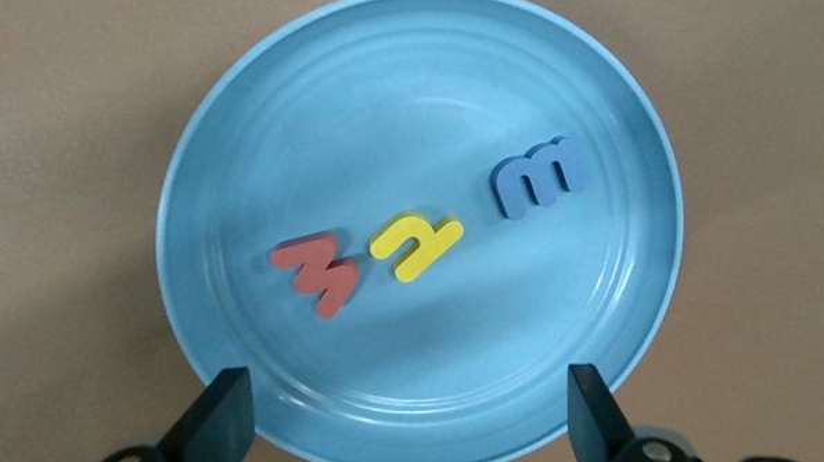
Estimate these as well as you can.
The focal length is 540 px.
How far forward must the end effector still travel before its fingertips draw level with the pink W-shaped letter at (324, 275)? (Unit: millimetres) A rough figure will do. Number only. 49
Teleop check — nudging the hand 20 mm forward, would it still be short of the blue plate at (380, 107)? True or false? true
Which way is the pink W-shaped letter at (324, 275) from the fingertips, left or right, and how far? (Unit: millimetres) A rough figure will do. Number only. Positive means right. -36
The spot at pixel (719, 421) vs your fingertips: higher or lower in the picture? lower
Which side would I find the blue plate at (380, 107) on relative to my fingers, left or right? left
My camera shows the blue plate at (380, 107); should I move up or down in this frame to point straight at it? up
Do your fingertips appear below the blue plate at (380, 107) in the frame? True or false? true
